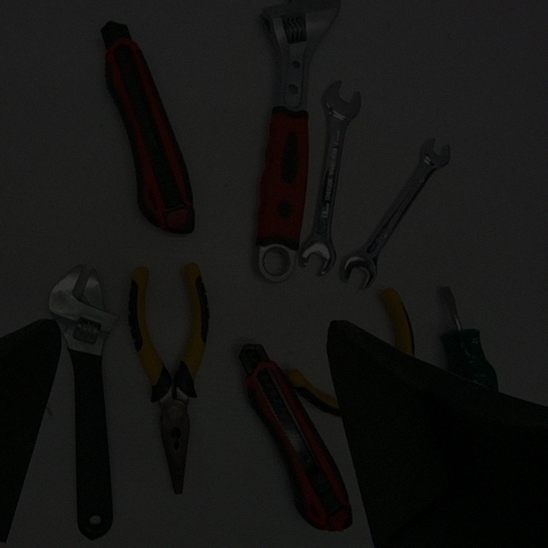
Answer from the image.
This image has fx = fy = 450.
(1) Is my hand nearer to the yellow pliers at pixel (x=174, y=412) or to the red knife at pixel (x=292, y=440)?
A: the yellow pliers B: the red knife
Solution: A
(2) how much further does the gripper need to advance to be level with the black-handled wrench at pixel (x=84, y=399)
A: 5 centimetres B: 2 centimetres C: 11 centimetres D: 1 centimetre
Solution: A
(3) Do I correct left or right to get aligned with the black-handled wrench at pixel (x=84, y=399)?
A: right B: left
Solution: B
